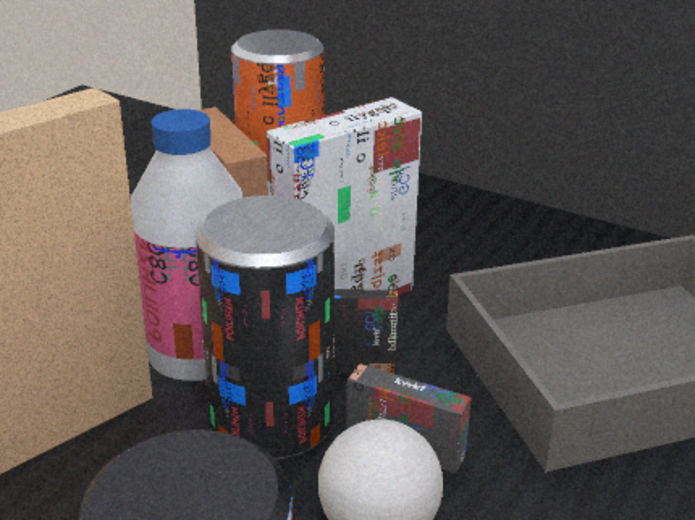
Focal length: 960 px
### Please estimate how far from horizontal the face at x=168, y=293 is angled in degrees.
90

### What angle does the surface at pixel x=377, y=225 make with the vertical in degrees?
0

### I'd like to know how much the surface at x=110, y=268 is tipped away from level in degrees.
90

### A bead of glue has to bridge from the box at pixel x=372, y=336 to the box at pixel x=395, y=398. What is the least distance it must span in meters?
0.039

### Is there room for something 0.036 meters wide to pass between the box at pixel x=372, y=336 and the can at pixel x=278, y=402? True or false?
False

